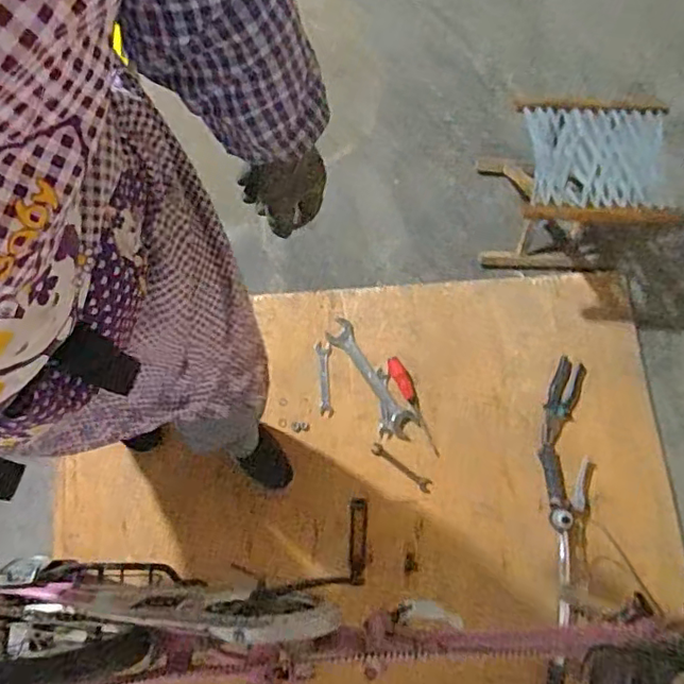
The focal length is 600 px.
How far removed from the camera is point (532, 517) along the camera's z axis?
1268 millimetres

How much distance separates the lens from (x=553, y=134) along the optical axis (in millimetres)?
1185

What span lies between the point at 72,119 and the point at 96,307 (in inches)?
8.79

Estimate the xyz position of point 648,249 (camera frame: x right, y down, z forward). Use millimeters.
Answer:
(677, -212, 1403)

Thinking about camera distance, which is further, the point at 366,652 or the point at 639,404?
the point at 639,404

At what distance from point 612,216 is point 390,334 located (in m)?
0.48

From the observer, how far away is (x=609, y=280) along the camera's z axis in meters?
1.39

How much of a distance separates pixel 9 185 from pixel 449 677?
51.03 inches

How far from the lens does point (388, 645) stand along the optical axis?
2.462ft

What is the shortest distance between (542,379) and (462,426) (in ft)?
0.67

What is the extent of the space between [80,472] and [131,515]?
13.4 cm

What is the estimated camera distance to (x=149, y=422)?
2.442 ft

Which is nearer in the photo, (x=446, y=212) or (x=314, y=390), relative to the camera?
(x=314, y=390)

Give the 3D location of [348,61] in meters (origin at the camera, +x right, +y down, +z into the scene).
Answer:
(0.011, -0.666, 1.402)

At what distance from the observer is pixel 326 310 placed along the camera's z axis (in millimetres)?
1294

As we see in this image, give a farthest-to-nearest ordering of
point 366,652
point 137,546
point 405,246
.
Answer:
1. point 405,246
2. point 137,546
3. point 366,652

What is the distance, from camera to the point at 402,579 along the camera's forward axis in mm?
1203

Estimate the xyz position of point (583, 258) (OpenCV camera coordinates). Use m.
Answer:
(0.533, -0.191, 1.393)

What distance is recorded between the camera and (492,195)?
140.0 cm

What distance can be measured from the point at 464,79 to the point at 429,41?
0.12 meters

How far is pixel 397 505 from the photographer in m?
1.25

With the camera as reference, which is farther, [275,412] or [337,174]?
[337,174]

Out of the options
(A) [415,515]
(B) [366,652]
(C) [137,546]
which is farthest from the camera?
(A) [415,515]
